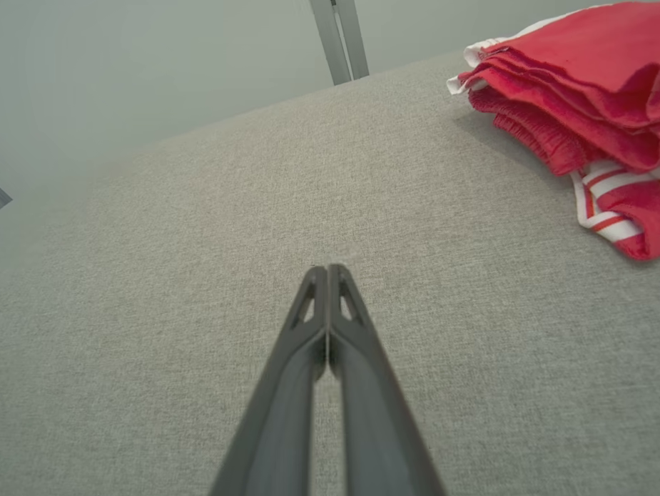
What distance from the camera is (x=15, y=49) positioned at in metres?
0.68

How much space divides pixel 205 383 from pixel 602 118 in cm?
24.3

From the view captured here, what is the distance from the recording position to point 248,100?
0.75 meters

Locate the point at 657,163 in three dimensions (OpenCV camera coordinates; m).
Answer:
(0.142, -0.037, 0.154)

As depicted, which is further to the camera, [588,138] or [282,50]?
[282,50]

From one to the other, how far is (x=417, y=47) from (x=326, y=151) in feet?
1.66

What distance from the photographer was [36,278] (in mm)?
313

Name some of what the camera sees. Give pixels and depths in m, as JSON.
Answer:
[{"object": "garment", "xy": [628, 113], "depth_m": 0.159}]

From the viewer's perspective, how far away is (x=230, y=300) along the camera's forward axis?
224 millimetres

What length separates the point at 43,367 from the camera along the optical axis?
0.780 feet

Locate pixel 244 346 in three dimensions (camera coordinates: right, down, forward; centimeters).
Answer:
(-4.9, 5.6, 20.0)

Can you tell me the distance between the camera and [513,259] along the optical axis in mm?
188

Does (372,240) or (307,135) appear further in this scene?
(307,135)

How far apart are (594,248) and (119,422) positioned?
0.28 metres

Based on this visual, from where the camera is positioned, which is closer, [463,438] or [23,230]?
[463,438]

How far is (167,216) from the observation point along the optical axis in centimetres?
31.1

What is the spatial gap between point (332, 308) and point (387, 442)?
0.04m

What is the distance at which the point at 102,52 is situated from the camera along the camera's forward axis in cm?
68.3
